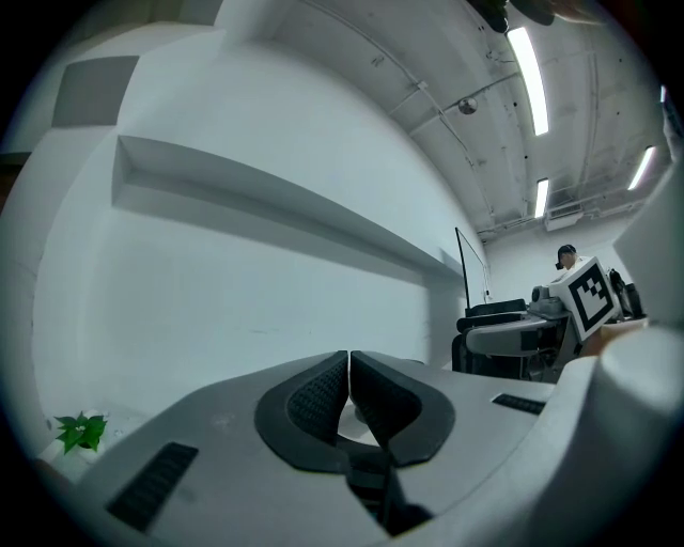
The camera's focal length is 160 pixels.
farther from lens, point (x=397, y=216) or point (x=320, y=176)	Point (x=397, y=216)
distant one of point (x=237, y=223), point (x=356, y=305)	Point (x=356, y=305)
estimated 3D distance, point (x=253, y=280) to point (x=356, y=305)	41.3 centimetres
